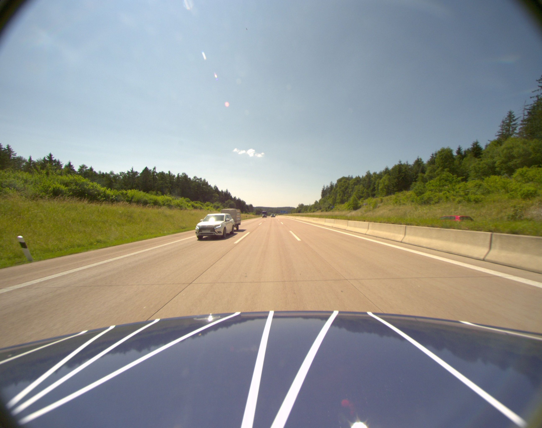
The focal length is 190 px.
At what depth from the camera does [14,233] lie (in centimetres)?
1005

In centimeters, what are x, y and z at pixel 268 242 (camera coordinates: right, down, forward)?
(-19, 151, 1091)

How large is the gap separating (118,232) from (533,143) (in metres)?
73.7

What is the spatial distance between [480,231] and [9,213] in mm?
22795

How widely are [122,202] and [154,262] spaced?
23126 mm

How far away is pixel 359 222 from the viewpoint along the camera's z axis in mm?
14030

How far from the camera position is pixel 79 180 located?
823 inches

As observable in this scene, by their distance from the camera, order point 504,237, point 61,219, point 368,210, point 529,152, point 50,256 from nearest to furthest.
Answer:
point 504,237 → point 50,256 → point 61,219 → point 529,152 → point 368,210

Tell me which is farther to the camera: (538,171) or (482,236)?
(538,171)

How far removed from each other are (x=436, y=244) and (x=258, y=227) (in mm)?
17932

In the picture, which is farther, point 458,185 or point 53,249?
point 458,185

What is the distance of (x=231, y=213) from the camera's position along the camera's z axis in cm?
1779

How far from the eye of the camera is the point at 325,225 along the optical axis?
2224 centimetres

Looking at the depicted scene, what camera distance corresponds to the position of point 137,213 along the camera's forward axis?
21387 mm

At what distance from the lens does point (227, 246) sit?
1000cm

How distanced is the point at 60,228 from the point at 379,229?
19.4 metres

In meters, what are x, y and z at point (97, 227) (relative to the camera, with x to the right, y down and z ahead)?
(-13.57, 0.85, 14.76)

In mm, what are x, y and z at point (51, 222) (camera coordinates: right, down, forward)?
(-14569, 402, 12555)

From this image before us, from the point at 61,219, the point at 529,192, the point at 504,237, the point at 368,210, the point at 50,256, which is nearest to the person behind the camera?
the point at 504,237

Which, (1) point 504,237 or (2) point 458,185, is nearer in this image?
(1) point 504,237

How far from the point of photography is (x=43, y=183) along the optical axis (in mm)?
18802

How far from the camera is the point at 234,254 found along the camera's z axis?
788 cm

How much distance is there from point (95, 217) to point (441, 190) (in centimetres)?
6277
